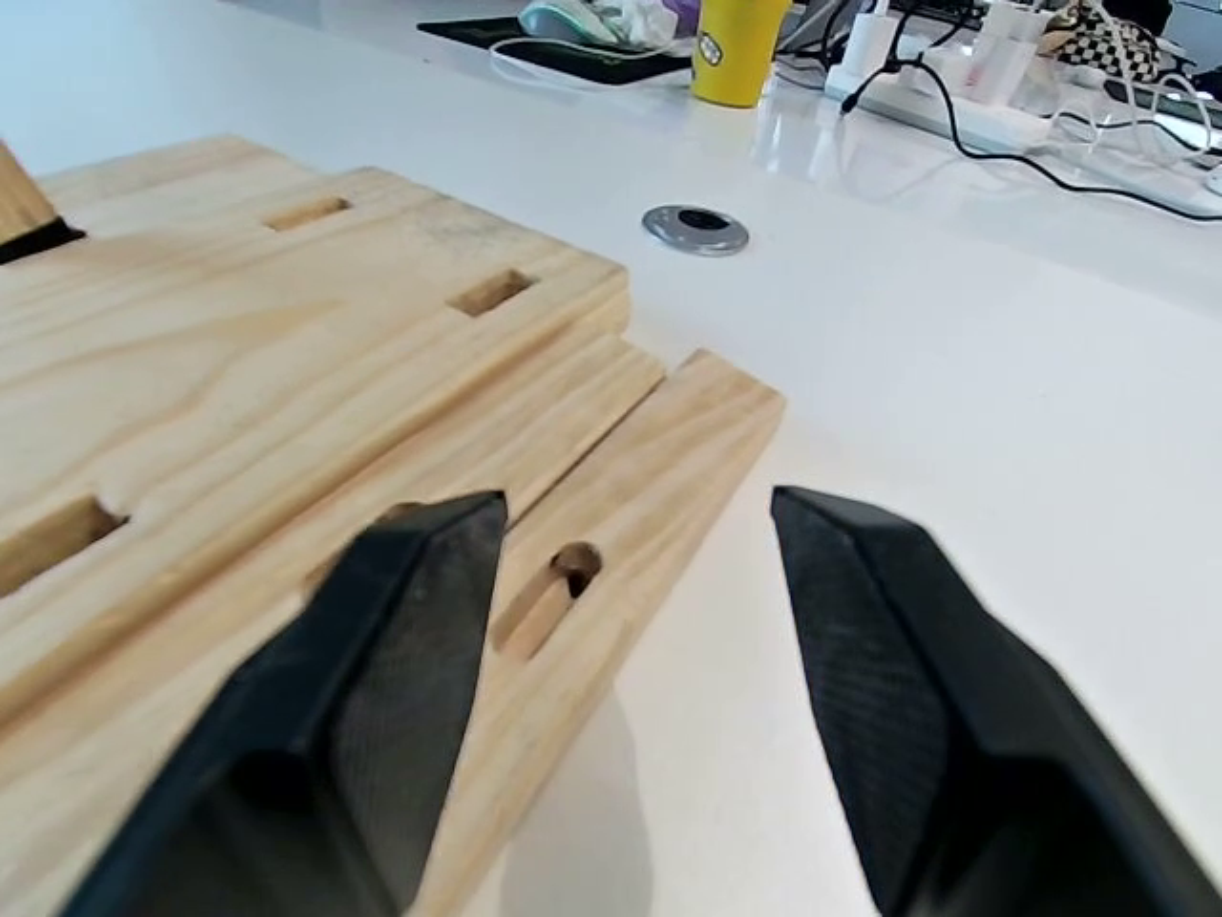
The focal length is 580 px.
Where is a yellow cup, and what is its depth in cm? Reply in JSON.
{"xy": [736, 39], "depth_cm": 51.1}
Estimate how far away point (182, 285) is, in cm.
17.3
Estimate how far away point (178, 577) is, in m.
0.109
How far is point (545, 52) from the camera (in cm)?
59.0
